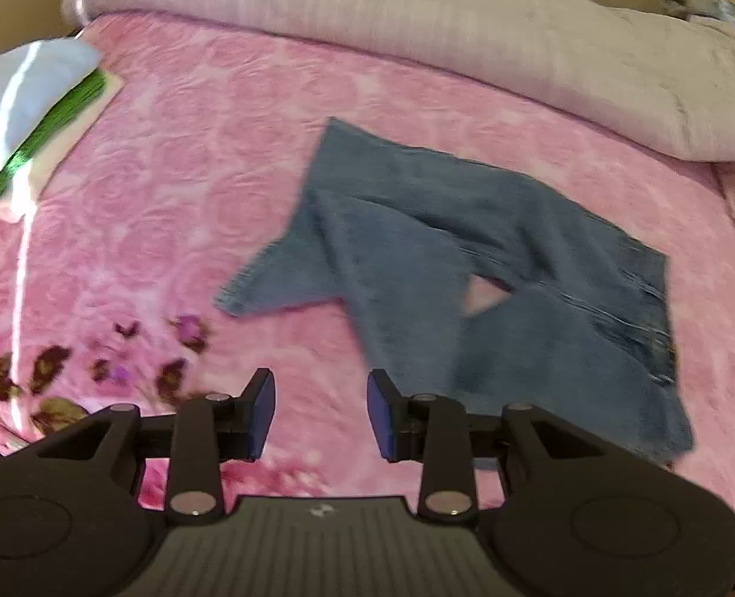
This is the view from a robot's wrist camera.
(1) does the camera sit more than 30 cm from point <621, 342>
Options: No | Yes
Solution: Yes
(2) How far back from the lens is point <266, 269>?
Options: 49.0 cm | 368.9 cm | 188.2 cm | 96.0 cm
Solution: 49.0 cm
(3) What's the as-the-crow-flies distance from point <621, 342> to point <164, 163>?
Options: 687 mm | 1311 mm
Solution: 687 mm
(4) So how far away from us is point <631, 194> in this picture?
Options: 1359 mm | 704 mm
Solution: 704 mm
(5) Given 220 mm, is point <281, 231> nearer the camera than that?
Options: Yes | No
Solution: No
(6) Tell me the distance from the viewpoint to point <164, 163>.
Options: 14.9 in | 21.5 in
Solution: 21.5 in
